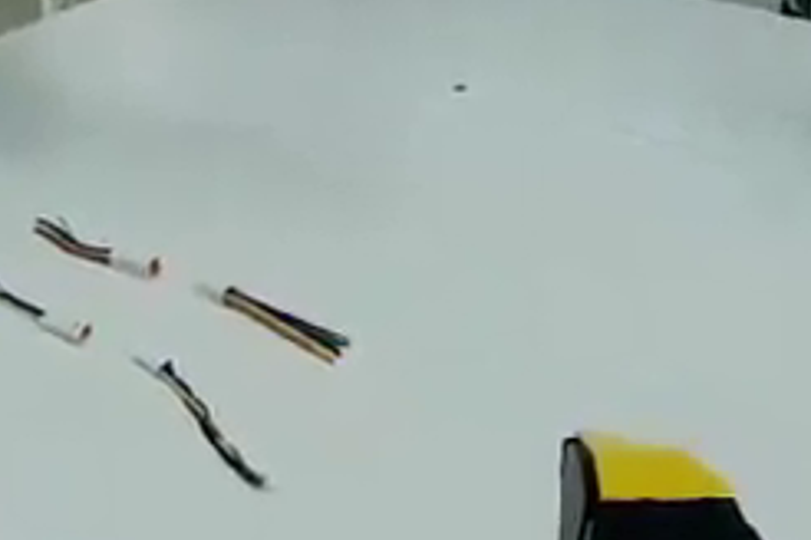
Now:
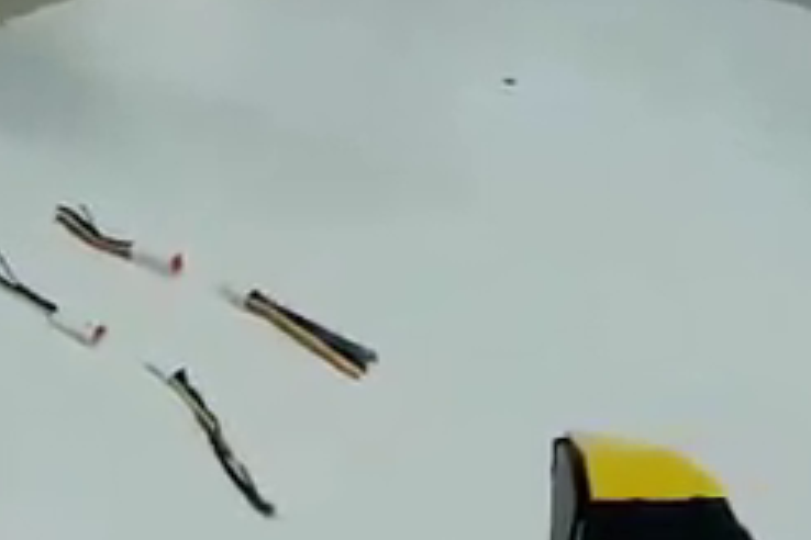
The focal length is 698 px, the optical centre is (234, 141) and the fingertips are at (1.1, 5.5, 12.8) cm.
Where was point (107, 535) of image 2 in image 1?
[107, 518]
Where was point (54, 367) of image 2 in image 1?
[43, 365]
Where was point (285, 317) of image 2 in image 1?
[262, 311]
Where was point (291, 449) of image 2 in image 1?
[280, 431]
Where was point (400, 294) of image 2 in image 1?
[368, 288]
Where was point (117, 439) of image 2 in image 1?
[107, 431]
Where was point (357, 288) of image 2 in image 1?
[325, 286]
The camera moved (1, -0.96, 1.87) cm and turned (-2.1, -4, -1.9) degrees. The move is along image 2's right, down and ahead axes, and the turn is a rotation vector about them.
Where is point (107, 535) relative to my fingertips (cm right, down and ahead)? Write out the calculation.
Same point in image 1: (107, 518)
Lens distortion: too large to triangulate
Depth by eye ≈ 21.3 cm
Right of the camera ≈ -4.4 cm
Down from the camera ≈ 13.8 cm
Offset = (right, down, depth) - fingertips = (-4.4, 13.8, 21.3) - (1.1, 5.5, 12.8) = (-5.5, 8.3, 8.5) cm
Would the fingertips close on that exact spot? no
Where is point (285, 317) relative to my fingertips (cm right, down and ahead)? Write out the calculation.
Same point in image 1: (262, 311)
Lens distortion: small
Corrected for the turn = (262, 311) rotated by (2.1, 4, 1.9) degrees = (305, 287)
Shift in y = 287 - 317 = -30 px
Pixels from centre = 287 - 141 = 146 px
Depth = (focal length × move down - pixels from centre × move ahead) / shift = (698 × (-0.96) - 146 × 1.87) / (-30) = (-670.08 - 273.02) / (-30) = -943.1 / (-30) = 31.4 cm
Right of the camera ≈ 2.4 cm
Down from the camera ≈ 8.2 cm
Offset = (right, down, depth) - fingertips = (2.4, 8.2, 31.4) - (1.1, 5.5, 12.8) = (1.3, 2.7, 18.6) cm
Would the fingertips close on that exact spot? no
